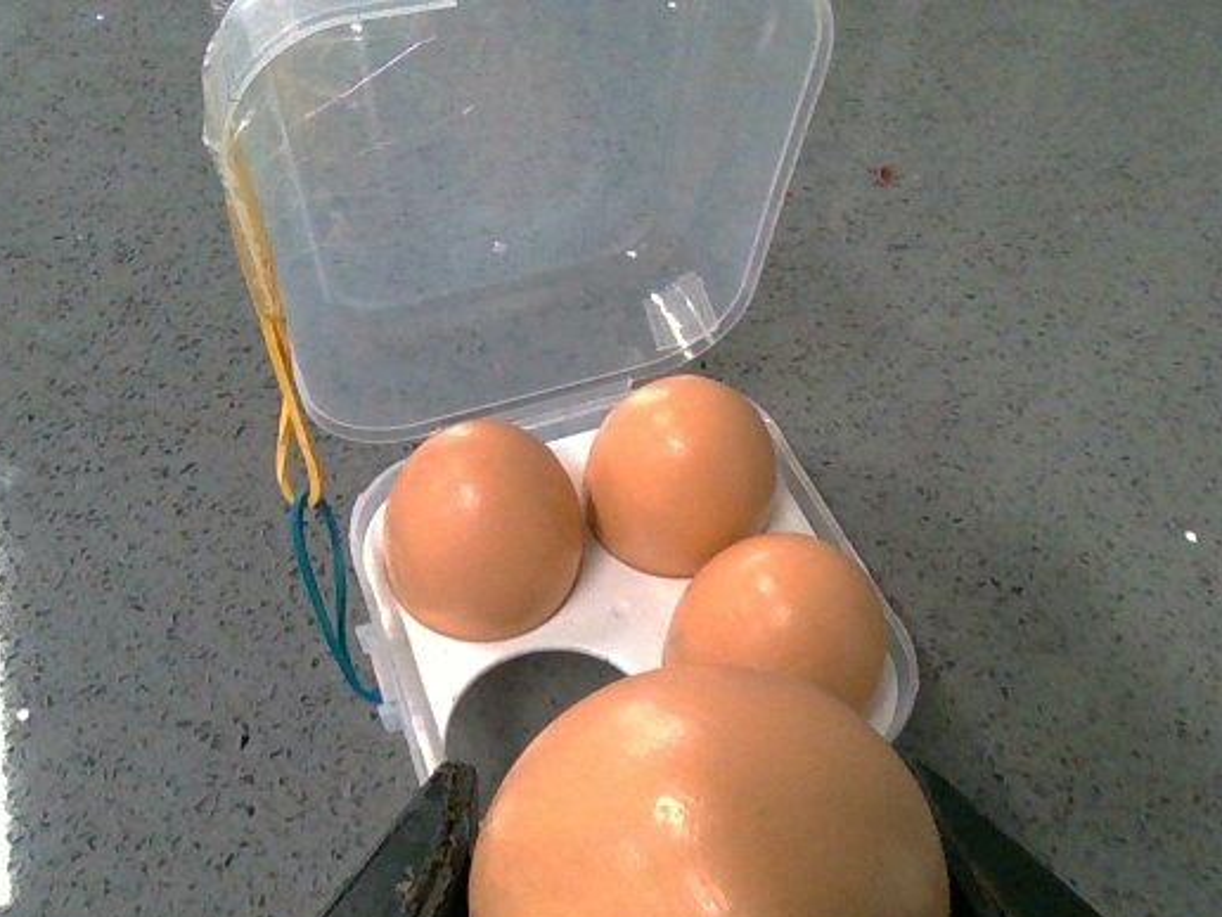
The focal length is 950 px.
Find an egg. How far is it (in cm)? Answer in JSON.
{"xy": [709, 882], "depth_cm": 7.2}
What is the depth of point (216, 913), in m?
0.194
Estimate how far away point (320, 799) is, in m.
0.208
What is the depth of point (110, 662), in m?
0.225
